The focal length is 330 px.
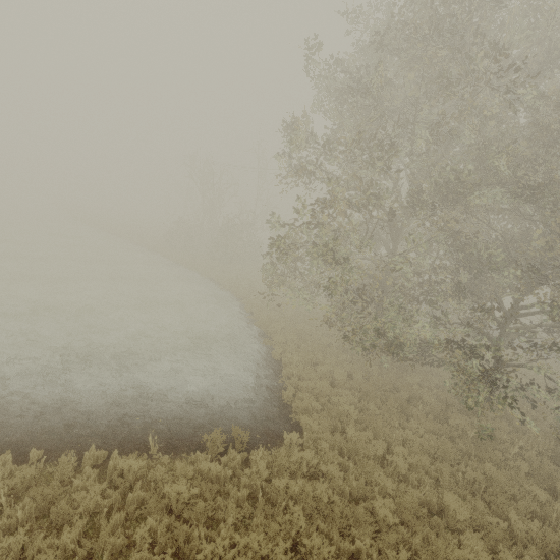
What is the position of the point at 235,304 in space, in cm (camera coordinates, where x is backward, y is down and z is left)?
(-2120, 161, 295)

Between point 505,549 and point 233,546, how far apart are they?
17.7 feet

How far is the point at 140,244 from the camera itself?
34874 millimetres

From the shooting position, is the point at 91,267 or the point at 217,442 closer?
the point at 217,442

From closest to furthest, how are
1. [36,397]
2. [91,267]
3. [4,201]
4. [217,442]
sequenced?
[217,442] → [36,397] → [91,267] → [4,201]

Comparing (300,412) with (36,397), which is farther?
(300,412)

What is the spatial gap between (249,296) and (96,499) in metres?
17.0

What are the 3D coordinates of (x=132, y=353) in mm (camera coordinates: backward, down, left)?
(-12401, 2848, 5725)

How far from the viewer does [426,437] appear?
10.6 meters

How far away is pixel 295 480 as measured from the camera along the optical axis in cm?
777

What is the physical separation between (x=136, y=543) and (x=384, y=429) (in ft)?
23.5

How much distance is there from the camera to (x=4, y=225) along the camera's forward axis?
30872mm

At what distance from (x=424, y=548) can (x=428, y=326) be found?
22.5 feet

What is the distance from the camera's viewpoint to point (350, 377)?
1443 centimetres

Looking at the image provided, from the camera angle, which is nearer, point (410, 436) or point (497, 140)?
point (410, 436)

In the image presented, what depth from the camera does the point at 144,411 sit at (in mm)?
9182

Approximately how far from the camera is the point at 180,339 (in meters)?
14.7

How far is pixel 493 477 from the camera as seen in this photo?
917 cm

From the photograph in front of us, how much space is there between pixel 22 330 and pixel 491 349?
54.2ft

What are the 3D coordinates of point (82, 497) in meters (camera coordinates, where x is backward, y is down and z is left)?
(-5.81, 3.91, 3.56)

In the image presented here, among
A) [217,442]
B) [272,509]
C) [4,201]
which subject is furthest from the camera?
[4,201]
